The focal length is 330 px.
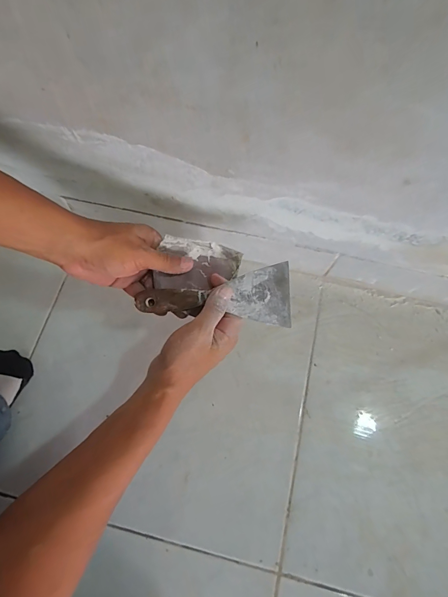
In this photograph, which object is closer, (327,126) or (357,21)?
(357,21)

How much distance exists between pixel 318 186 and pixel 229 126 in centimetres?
10.6

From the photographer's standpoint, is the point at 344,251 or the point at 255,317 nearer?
the point at 255,317

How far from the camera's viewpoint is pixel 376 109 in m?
0.24

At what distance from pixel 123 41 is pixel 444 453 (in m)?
0.58

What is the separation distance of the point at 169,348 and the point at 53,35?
0.27 metres

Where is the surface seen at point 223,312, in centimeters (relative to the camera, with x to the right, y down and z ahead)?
(0.0, 1.6, 35.6)

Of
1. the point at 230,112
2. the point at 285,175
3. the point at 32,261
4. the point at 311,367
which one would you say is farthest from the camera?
the point at 32,261

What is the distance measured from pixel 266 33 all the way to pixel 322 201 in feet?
0.57

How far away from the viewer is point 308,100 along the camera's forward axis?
24.6cm

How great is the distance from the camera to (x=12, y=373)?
454 millimetres

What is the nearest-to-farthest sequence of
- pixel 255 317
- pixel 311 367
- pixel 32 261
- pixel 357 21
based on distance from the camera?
pixel 357 21, pixel 255 317, pixel 311 367, pixel 32 261

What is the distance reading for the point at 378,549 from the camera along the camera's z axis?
1.328 ft

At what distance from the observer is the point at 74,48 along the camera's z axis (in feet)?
0.83

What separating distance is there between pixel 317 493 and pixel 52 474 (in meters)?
0.32

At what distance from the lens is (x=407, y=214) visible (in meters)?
0.34

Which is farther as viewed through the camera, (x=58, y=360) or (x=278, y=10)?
(x=58, y=360)

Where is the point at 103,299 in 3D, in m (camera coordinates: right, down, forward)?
(-0.187, 0.002, 0.511)

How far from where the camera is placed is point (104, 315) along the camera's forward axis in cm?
50.5

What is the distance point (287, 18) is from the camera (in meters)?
0.20

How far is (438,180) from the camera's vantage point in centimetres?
29.0

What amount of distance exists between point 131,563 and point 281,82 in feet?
1.73

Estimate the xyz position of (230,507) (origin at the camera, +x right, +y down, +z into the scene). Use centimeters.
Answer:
(0.8, 26.8, 42.0)
